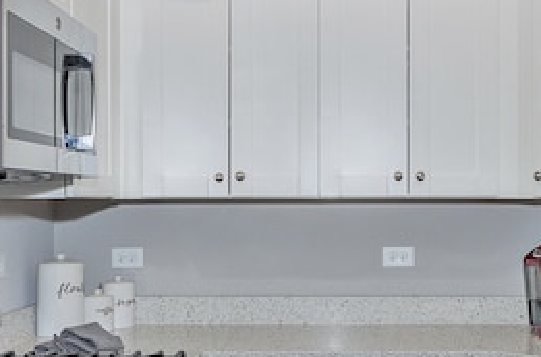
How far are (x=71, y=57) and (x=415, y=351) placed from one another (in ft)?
4.45

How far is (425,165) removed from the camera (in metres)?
2.93

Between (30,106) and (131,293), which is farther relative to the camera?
(131,293)

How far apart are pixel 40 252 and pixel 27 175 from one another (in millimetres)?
1103

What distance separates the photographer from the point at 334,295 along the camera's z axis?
10.6ft

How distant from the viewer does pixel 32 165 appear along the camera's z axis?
189 centimetres

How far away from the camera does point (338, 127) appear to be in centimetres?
295

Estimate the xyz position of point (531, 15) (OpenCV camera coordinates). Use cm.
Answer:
(89, -55, 285)

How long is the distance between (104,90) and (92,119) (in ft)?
1.27

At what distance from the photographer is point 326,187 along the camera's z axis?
295 cm

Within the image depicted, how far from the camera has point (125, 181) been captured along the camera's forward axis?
300cm

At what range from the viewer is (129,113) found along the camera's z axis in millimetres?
3014

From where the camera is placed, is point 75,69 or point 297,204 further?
point 297,204

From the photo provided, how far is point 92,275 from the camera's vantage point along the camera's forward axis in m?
3.32

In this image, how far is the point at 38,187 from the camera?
269cm

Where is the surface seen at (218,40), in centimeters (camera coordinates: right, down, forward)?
(-18, -48, 298)

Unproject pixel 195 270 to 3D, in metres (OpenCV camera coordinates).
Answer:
(-0.29, 0.35, 3.29)

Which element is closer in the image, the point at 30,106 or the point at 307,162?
the point at 30,106

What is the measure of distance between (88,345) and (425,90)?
139 centimetres

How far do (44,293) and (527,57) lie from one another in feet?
5.95

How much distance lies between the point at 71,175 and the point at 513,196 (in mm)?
1501
